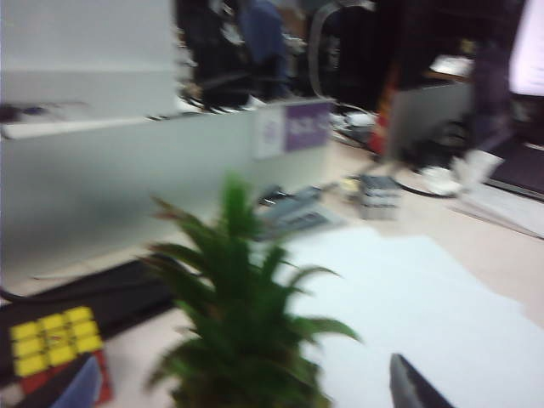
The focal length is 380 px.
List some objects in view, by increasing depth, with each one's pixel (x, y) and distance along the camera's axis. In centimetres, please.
1. green potted plant: [242, 348]; 17.8 cm
2. Rubik's cube: [42, 348]; 29.5 cm
3. stack of papers: [476, 345]; 40.5 cm
4. purple and white sign: [280, 129]; 63.6 cm
5. stack of papers: [512, 211]; 70.7 cm
6. black laptop: [521, 172]; 86.1 cm

